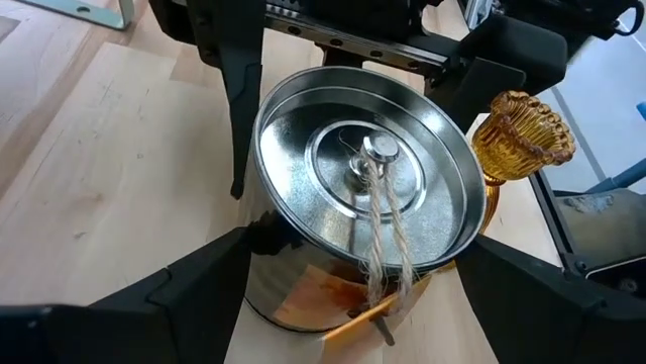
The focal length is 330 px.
Question: Which lies at the greater depth: pixel x=204, y=183 or the twine-tied lid near x=363, y=172? Answer in a sentence.
Answer: My answer is pixel x=204, y=183.

Question: Which lies at the greater depth: pixel x=411, y=195 or pixel x=114, y=276? Answer in a sentence.
Answer: My answer is pixel x=114, y=276.

Question: Which lies at the greater depth: pixel x=233, y=81 or pixel x=515, y=339? Answer in a sentence.
Answer: My answer is pixel x=233, y=81.

Question: depth of pixel x=254, y=94
(in m) A rough figure will do. Tell me briefly.
Answer: 0.14 m or so.

Question: How far away does pixel x=105, y=255 sit from the point where this was shot in m? A rough figure will do. Tell me briefly.
Answer: Roughly 0.15 m from the viewpoint.

